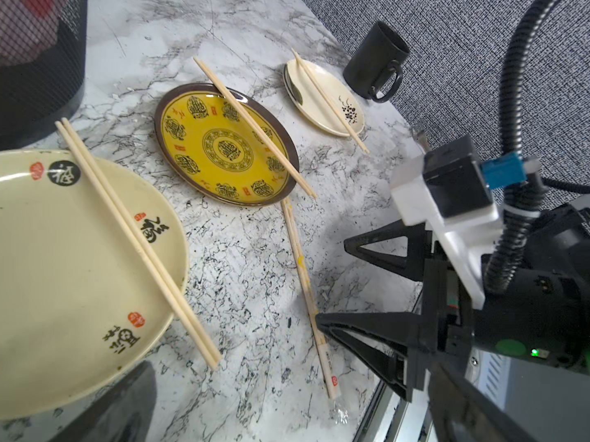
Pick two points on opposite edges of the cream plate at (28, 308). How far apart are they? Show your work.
True span ≈ 14.4 cm
Opposite edges: (28, 150), (28, 415)
Span in the image = 415 - 150 = 265 px
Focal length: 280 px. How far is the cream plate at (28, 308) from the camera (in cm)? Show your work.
Depth = focal length * true span / span in the image = 280 * 14.4 / 265 = 15.2 cm
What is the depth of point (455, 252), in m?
0.15
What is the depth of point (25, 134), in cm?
18.8
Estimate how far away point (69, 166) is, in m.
0.19
